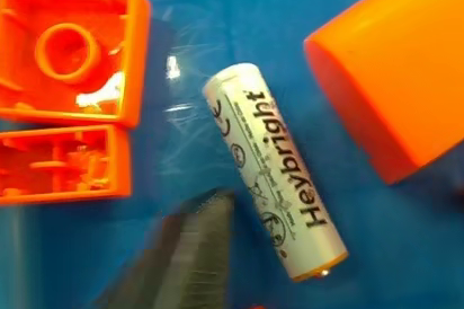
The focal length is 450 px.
In camera coordinates, the battery has a depth of 92 mm.
From one end to the other, the battery is roughly 49 mm.
Width-wise, the battery comes in at 13 mm.
